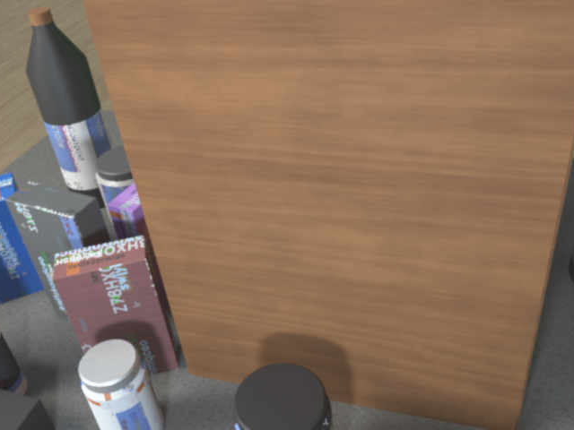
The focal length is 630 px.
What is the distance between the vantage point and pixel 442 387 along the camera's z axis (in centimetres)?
62.2

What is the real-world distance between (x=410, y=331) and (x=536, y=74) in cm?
26.9

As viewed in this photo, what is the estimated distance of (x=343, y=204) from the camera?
519mm

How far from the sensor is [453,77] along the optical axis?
1.407 feet

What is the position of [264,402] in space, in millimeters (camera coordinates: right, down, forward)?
(-19, 158, 532)

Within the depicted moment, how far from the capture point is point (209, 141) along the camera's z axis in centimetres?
51.8

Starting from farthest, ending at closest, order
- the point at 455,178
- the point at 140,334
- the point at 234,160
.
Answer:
the point at 140,334 > the point at 234,160 > the point at 455,178

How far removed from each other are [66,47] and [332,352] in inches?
22.56

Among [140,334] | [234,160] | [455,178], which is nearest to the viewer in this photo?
[455,178]

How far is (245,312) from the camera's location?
636 mm

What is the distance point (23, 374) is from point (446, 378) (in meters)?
0.49

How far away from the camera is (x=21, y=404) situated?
65.1 centimetres

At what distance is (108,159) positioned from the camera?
3.059 ft

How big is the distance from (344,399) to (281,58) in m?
0.39

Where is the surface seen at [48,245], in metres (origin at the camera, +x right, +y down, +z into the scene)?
(-0.276, 0.036, 0.729)

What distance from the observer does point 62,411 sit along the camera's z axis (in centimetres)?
70.5

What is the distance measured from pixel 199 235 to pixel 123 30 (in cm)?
19.7

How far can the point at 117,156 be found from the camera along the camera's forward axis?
0.94 meters

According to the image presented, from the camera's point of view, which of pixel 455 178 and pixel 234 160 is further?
pixel 234 160

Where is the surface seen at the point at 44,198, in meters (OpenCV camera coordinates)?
(-0.272, -0.019, 0.707)

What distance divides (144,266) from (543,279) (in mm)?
373
